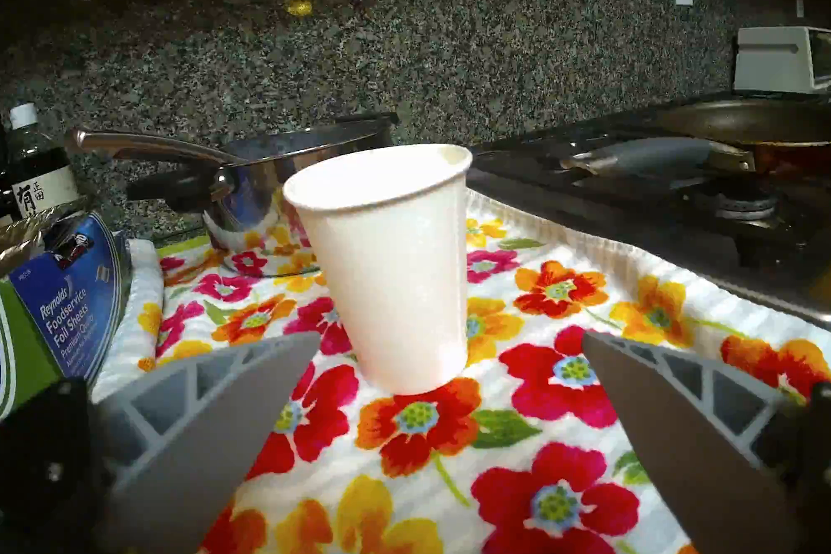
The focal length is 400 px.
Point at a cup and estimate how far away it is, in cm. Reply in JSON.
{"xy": [381, 214], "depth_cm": 14.7}
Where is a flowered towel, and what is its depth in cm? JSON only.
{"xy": [484, 506], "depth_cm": 13.1}
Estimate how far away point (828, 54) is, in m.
0.903
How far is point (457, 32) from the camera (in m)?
0.633
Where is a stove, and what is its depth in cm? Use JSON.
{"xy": [795, 242], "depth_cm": 22.4}
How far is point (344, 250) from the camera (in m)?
0.155
